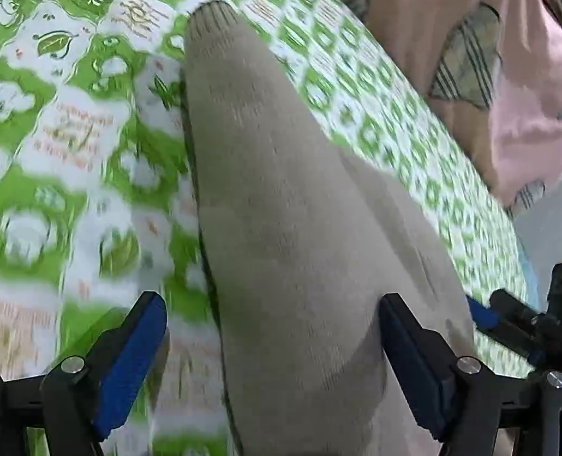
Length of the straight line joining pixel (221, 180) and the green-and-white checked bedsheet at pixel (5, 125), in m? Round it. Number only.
0.10
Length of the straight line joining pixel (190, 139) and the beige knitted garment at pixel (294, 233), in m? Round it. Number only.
0.09
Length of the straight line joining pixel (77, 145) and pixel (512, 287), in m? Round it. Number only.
0.84
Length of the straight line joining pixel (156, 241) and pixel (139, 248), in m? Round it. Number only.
0.01
